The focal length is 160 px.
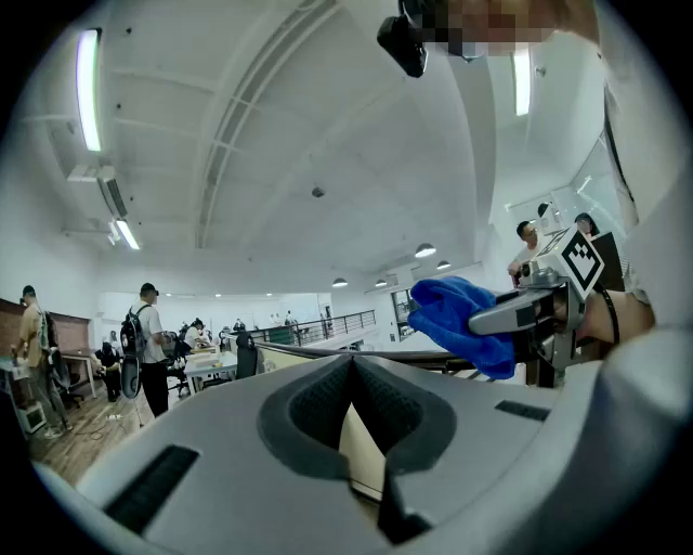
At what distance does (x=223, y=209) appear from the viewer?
112.63 inches

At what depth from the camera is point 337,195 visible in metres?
3.214

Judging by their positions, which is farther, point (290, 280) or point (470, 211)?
point (290, 280)

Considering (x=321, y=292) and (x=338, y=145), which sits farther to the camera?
(x=321, y=292)

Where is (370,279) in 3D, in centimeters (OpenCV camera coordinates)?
(83.8, 15.6, 656.9)

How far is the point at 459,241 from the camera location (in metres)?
4.882

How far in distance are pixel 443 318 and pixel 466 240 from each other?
6129mm

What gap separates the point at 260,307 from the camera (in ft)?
16.900

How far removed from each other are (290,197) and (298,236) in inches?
56.40

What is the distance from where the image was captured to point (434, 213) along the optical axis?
12.594 feet

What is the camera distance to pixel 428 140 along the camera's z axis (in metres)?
2.099

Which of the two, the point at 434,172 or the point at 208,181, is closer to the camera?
the point at 208,181

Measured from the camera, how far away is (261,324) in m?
5.085

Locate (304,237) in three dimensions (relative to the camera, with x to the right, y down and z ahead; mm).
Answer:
(-1291, -1065, 4486)

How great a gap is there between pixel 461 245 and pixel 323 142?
5382 millimetres

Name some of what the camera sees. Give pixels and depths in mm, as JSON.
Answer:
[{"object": "white ceiling", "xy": [324, 130], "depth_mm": 1910}]

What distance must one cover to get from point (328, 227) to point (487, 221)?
3549 millimetres

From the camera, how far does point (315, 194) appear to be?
7.281 feet
